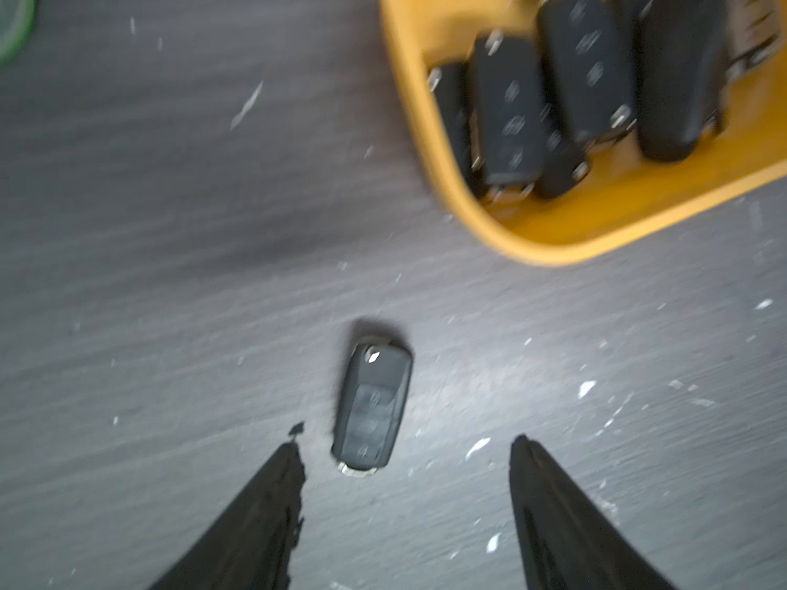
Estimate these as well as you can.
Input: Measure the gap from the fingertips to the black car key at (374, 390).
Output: roughly 3.2 in
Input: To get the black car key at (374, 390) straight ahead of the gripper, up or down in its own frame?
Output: down
